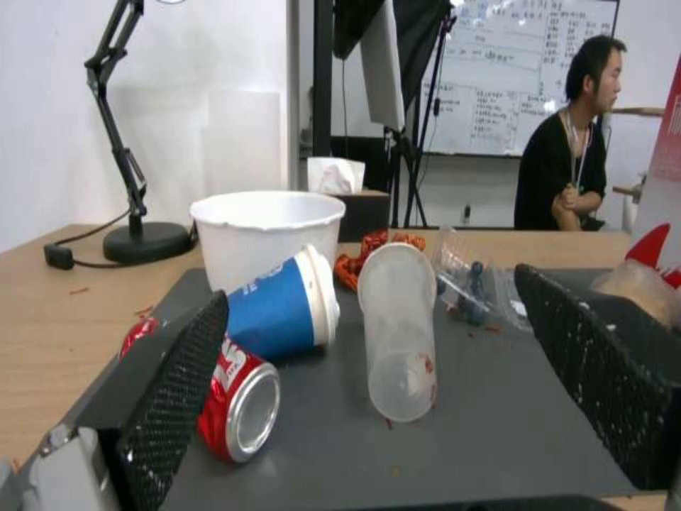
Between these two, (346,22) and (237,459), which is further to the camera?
(346,22)

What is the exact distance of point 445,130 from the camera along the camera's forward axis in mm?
2573

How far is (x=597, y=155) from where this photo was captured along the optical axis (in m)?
1.855

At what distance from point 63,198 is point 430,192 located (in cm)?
257.6

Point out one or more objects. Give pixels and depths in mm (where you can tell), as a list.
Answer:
- white bowl (266, 230): 419 mm
- red soda can (237, 397): 241 mm
- tipped blue paper cup (284, 304): 339 mm
- clear plastic cup (399, 326)

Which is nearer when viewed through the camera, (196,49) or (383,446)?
(383,446)

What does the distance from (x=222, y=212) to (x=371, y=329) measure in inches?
13.65

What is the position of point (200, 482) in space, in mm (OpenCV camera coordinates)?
(-97, 118, 243)

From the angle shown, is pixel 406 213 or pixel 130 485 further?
pixel 406 213

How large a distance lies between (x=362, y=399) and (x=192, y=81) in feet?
2.166

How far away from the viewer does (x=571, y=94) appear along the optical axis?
5.893 feet

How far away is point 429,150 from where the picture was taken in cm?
260.5

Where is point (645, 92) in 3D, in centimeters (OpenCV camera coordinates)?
(242.1, -98.2, 270.8)

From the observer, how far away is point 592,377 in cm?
8.4

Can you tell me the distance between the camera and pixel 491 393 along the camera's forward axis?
0.333 meters

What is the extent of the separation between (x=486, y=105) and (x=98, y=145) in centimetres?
251.9

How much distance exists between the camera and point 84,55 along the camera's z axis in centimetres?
70.7

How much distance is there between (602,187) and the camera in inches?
74.54
